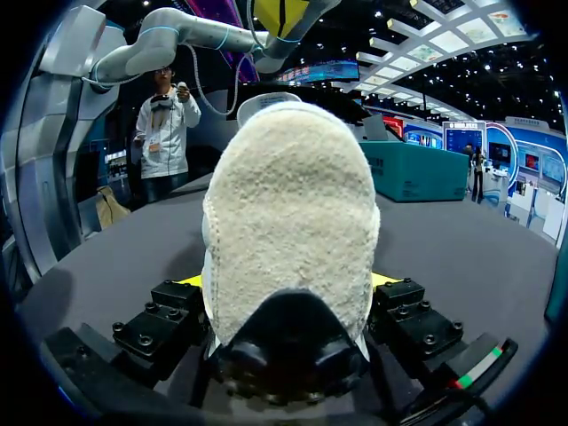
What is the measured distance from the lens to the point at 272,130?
0.204ft

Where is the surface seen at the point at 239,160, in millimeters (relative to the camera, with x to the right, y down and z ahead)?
(-17, -15, 62)

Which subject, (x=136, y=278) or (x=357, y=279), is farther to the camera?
(x=136, y=278)

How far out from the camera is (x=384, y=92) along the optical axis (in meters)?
5.43

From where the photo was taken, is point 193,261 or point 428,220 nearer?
point 193,261

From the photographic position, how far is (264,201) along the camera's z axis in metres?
0.06

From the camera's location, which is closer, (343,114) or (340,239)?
(340,239)

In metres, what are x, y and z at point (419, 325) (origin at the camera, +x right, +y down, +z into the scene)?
(0.048, 0.044, 0.045)

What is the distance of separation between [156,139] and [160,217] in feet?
4.32

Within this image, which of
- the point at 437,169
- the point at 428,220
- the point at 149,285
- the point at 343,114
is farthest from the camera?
the point at 343,114

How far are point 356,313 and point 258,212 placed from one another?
0.05 meters

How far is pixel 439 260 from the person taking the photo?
0.537 feet

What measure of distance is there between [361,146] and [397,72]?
6.72 metres

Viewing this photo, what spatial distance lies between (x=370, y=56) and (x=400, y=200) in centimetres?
632.1

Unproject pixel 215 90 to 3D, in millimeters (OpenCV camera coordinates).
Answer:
(-1110, -1745, 2339)

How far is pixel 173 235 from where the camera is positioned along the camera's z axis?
0.24m

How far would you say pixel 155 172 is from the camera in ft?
4.09

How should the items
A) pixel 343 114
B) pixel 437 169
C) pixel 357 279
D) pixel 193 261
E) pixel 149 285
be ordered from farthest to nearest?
1. pixel 343 114
2. pixel 437 169
3. pixel 193 261
4. pixel 149 285
5. pixel 357 279

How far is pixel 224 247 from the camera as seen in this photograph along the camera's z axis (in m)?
0.06

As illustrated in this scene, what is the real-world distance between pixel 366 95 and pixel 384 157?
6.93 meters

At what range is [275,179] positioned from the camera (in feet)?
0.20

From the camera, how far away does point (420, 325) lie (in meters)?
0.04

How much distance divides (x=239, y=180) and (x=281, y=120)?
0.086ft
